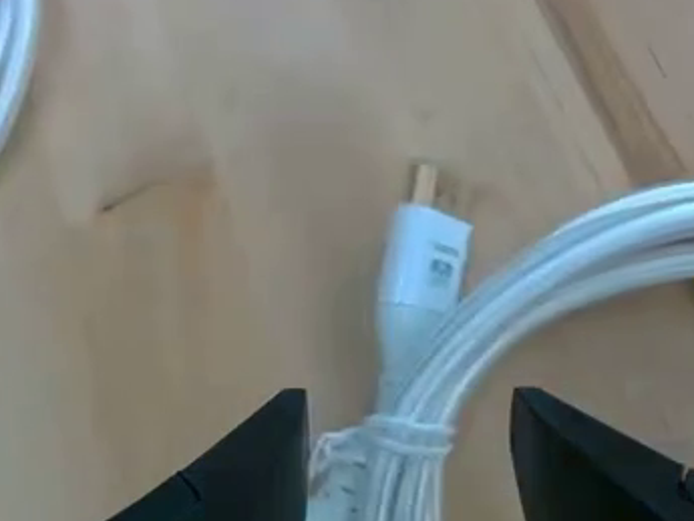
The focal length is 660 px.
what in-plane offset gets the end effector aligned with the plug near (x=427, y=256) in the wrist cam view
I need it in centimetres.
Pointing the fingers straight at the plug near (x=427, y=256) calls for a shift of 0.4 cm to the right and 1.6 cm up.
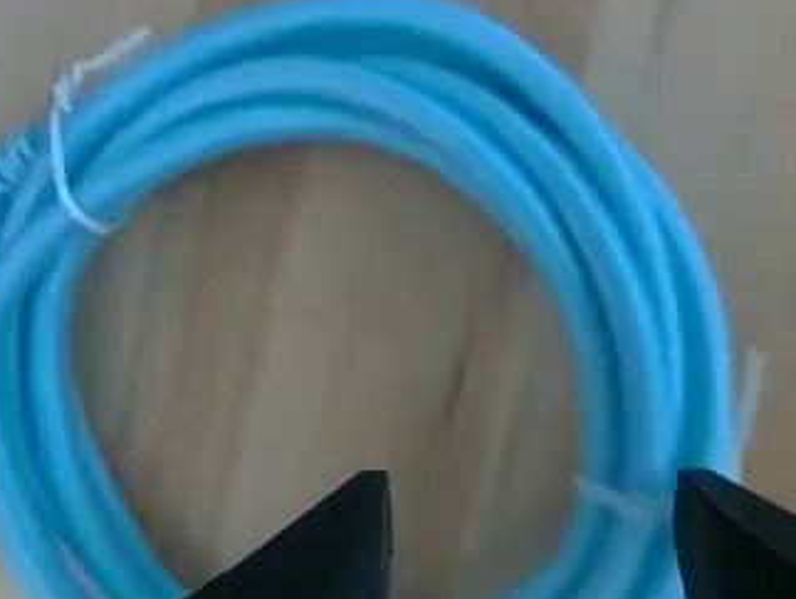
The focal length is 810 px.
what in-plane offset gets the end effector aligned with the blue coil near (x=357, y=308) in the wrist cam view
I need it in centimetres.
Pointing the fingers straight at the blue coil near (x=357, y=308) calls for a shift of 3.2 cm to the left and 1.6 cm up.
